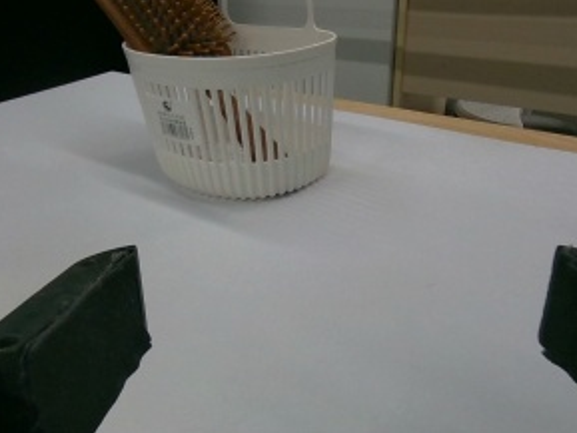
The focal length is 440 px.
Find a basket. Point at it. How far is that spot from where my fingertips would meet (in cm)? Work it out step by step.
Where the fingertips would meet: pixel (336, 260), depth ≈ 11.2 cm
Basket: pixel (236, 110), depth ≈ 27.6 cm
Forward = object depth - fingertip depth = 27.6 - 11.2 = 16.4 cm
Right of the fingertips ≈ -5.1 cm
Down from the fingertips ≈ -8.6 cm
Straight-line distance = sqrt(forward^2 + right^2 + down^2) = sqrt(16.4^2 + (-5.1)^2 + (-8.6)^2) = 19.2 cm
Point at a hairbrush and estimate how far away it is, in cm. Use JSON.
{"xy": [168, 24], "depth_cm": 31.7}
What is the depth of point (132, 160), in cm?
38.8
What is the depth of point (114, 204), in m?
0.32
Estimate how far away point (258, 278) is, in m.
0.24
